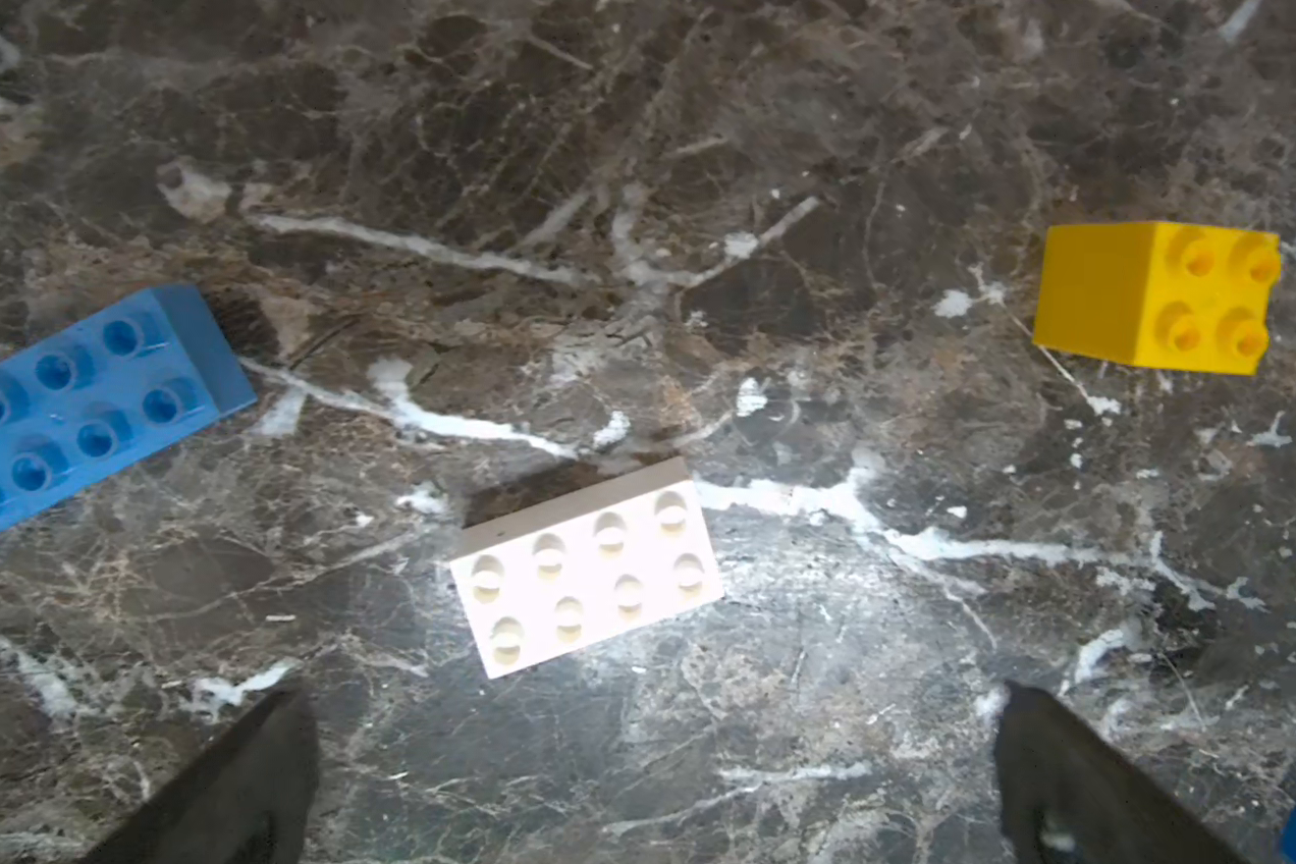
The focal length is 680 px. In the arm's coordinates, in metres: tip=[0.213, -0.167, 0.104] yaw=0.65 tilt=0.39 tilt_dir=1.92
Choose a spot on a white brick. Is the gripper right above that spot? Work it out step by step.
White brick: pixel (586, 562)
Spot straight below the gripper: (617, 527)
Offset right in the picture ~ -0.007 m
Offset up in the picture ~ -0.008 m
Picture right, in the arm's axes = (cos(yaw), sin(yaw)) = (cos(0.65), sin(0.65)) = (0.796, 0.605)
Picture up, in the arm's axes = (-sin(yaw), cos(yaw)) = (-0.605, 0.796)
Move = offset right * picture right + offset up * picture up = -0.007 * (0.796, 0.605) + (-0.008) * (-0.605, 0.796) = (-0.001, -0.011) m
Goal = tip + move = (0.213, -0.167) + (-0.001, -0.011) = (0.212, -0.178) m
Length of the move = sqrt((-0.001)**2 + (-0.011)**2) = 0.011 m
Lined up (within 0.02 m)? 0.011 < 0.02, so yes
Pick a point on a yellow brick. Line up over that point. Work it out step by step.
Yellow brick: pixel (1158, 294)
Spot straight below the gripper: (617, 527)
Offset right in the picture ~ 0.124 m
Offset up in the picture ~ 0.055 m
Picture right, in the arm's axes = (cos(yaw), sin(yaw)) = (cos(0.65), sin(0.65)) = (0.796, 0.605)
Picture up, in the arm's axes = (-sin(yaw), cos(yaw)) = (-0.605, 0.796)
Move = offset right * picture right + offset up * picture up = 0.124 * (0.796, 0.605) + 0.055 * (-0.605, 0.796) = (0.065, 0.119) m
Goal = tip + move = (0.213, -0.167) + (0.065, 0.119) = (0.278, -0.048) m
Length of the move = sqrt(0.065**2 + 0.119**2) = 0.136 m
Lined up to begin with (within 0.02 m)? 0.136 >= 0.02, so no
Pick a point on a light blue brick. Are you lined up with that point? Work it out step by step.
Light blue brick: pixel (69, 411)
Spot straight below the gripper: (617, 527)
Offset right in the picture ~ -0.124 m
Offset up in the picture ~ 0.032 m
Picture right, in the arm's axes = (cos(yaw), sin(yaw)) = (cos(0.65), sin(0.65)) = (0.796, 0.605)
Picture up, in the arm's axes = (-sin(yaw), cos(yaw)) = (-0.605, 0.796)
Move = offset right * picture right + offset up * picture up = -0.124 * (0.796, 0.605) + 0.032 * (-0.605, 0.796) = (-0.118, -0.050) m
Goal = tip + move = (0.213, -0.167) + (-0.118, -0.050) = (0.095, -0.217) m
Length of the move = sqrt((-0.118)**2 + (-0.050)**2) = 0.128 m
Lined up (within 0.02 m)? 0.128 >= 0.02, so no
